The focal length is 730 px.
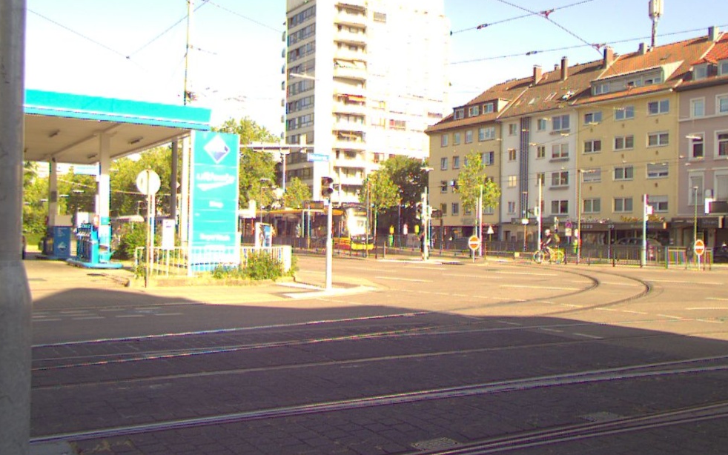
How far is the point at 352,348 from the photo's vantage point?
8.22 metres

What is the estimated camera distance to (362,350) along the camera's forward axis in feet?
26.6

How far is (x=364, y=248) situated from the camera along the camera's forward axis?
146ft

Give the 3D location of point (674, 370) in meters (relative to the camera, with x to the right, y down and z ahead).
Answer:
(3.11, 1.39, 7.58)

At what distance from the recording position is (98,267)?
2232 centimetres

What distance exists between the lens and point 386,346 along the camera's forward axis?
8.55 m

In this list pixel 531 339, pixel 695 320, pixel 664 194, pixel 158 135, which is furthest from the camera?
pixel 664 194

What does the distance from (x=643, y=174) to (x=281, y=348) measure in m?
65.4

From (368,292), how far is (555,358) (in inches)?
351

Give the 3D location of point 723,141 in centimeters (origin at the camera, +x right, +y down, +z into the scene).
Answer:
(2918, -670, 6180)

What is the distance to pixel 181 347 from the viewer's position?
795 centimetres

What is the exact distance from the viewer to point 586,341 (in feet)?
30.8

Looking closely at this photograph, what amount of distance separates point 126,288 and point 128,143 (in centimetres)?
1566

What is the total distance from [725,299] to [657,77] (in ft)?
184

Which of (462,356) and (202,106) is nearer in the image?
(462,356)

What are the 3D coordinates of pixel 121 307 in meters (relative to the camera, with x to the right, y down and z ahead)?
(-4.40, 1.39, 12.88)

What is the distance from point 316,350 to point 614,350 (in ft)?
11.2

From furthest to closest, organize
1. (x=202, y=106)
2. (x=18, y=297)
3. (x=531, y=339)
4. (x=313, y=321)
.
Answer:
(x=202, y=106) → (x=18, y=297) → (x=313, y=321) → (x=531, y=339)

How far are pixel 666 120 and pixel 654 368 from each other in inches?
2518

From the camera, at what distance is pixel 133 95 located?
885 inches

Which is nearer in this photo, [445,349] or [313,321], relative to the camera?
[445,349]

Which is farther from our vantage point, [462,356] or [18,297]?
[18,297]

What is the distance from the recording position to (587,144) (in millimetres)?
73090
